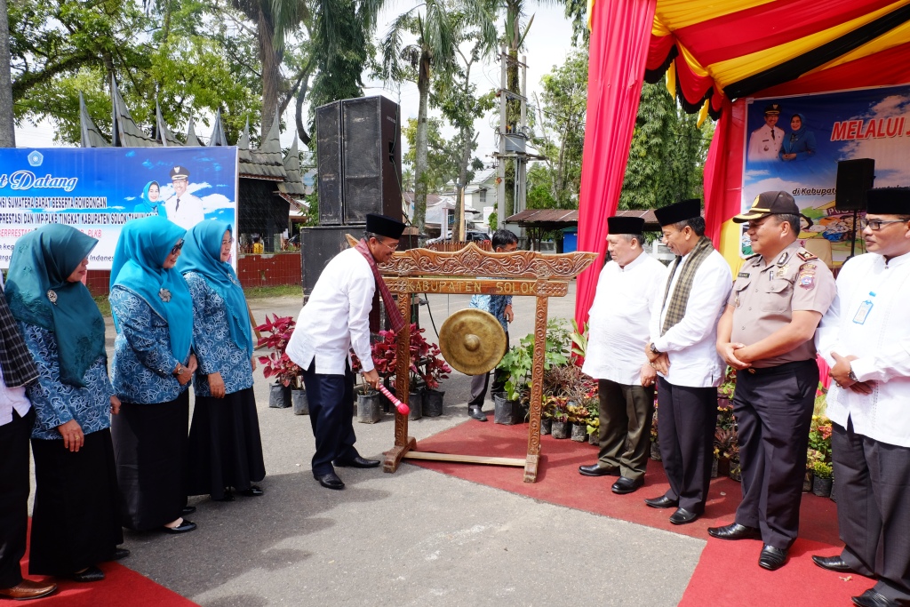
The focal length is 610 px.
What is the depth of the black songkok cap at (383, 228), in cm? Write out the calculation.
Edge pixels: (365, 221), (403, 230)
Real size ≈ 24.5 cm
Apparent size = √((403 - 365)² + (230 - 221)²) = 39 px
Distance = focal length · real size / apparent size = 610 · 24.5 / 39 = 383.2 cm
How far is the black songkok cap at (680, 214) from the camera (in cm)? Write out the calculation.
Edge pixels: (656, 218), (701, 206)
Real size ≈ 24.9 cm
Apparent size = √((701 - 656)² + (218 - 206)²) = 47 px
Distance = focal length · real size / apparent size = 610 · 24.9 / 47 = 323.2 cm
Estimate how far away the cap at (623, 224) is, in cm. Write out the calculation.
Edge pixels: (607, 223), (644, 223)
Real size ≈ 23.2 cm
Apparent size = 644 - 607 = 37 px
Distance = focal length · real size / apparent size = 610 · 23.2 / 37 = 382.5 cm
